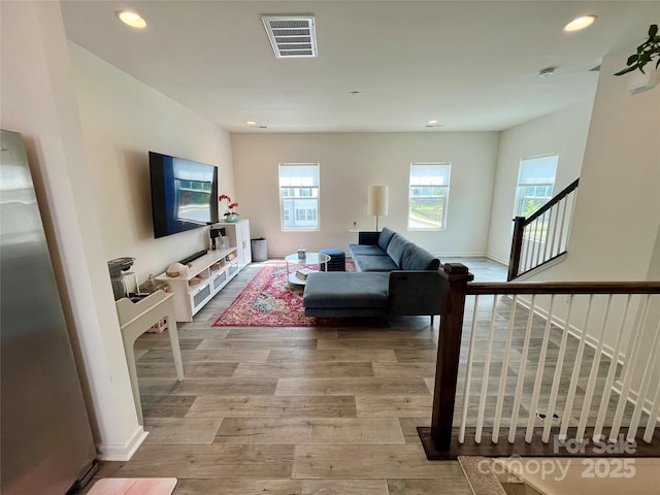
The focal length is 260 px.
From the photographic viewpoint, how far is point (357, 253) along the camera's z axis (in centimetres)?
464

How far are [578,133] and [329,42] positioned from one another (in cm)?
391

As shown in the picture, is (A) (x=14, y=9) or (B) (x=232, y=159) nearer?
(A) (x=14, y=9)

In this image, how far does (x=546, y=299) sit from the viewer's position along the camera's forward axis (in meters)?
3.19

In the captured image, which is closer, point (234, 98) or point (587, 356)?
point (587, 356)

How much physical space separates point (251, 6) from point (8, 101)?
1.42 m

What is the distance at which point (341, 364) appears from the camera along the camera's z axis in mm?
2307

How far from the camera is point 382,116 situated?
427 centimetres

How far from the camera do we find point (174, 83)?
292 cm

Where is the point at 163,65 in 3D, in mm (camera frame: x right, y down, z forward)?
(-1607, -1757, 2512)

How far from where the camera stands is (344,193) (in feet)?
19.0

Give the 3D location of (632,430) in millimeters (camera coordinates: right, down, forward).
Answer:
(1743, 1054, 1499)

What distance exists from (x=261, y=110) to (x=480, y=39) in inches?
114

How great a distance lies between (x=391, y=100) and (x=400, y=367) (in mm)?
3289

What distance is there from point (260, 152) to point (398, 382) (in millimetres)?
5116

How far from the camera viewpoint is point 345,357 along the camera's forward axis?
2.41 m

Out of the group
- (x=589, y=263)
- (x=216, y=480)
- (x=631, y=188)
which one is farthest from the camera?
(x=589, y=263)

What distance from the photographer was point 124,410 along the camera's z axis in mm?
1503

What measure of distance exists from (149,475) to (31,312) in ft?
3.45

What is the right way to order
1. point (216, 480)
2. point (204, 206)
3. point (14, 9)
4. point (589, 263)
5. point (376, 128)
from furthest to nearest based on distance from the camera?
point (376, 128), point (204, 206), point (589, 263), point (216, 480), point (14, 9)

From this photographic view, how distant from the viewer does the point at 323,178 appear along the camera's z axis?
18.7 ft

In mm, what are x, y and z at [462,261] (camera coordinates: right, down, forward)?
(2922, 307, 5738)

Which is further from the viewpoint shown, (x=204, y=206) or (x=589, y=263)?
(x=204, y=206)
